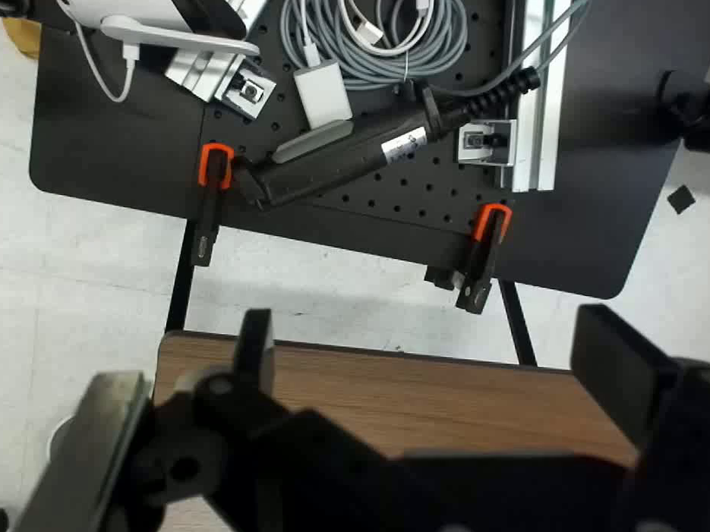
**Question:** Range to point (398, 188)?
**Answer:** About 52.7 centimetres

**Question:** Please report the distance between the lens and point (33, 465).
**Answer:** About 131.1 centimetres

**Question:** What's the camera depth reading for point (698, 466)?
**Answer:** About 8.7 centimetres

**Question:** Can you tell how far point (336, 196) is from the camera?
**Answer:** About 52.1 centimetres

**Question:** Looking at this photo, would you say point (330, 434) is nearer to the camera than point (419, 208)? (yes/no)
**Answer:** Yes

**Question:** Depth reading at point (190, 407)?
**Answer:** About 11.0 centimetres

